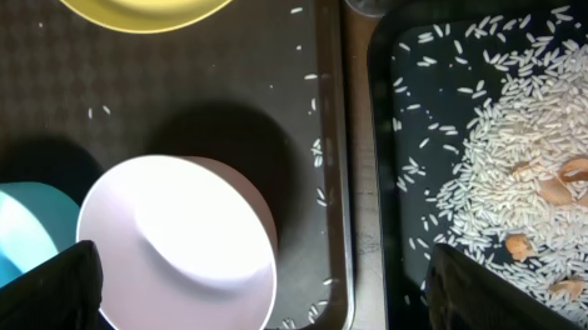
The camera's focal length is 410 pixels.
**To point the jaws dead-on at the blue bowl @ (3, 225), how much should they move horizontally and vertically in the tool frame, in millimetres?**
Left by 192 mm, then down by 119 mm.

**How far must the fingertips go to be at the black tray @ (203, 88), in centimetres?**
16.4 cm.

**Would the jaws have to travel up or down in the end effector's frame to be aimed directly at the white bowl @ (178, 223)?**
Down.

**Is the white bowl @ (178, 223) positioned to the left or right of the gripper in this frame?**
Left.

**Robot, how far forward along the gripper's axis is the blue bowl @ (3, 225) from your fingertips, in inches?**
6.7 in.

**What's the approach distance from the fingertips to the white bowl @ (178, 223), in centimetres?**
14.1 cm.

